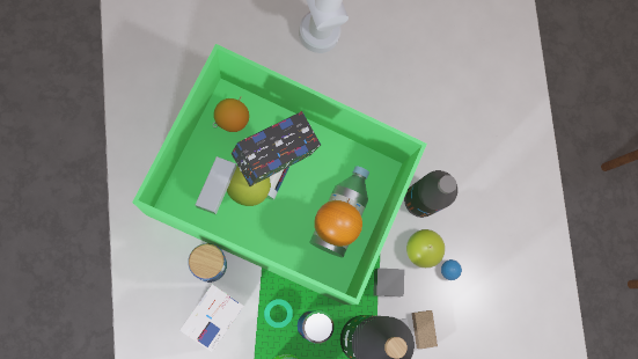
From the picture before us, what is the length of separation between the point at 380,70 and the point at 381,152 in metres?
0.171

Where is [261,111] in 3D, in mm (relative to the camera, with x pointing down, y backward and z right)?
(-130, -1428, -110)

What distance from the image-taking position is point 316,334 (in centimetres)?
123.9

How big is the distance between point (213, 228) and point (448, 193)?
1.436 ft

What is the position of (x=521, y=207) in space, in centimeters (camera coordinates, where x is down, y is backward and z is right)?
(5.7, -145.1, 40.3)

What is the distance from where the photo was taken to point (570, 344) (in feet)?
4.639

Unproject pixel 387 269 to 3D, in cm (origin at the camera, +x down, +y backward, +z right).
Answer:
(16.6, -136.6, 12.6)

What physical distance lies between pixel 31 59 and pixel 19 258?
575 mm

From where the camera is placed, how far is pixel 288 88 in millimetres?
1303

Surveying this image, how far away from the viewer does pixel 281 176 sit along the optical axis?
137.0cm

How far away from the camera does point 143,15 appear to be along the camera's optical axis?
4.727 ft

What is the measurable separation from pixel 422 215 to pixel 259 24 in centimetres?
49.0

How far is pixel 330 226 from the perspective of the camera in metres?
1.256

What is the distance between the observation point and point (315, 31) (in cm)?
140.2

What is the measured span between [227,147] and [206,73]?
0.182 meters

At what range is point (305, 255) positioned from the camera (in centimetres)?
139.0

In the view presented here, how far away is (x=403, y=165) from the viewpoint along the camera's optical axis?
1.409 m
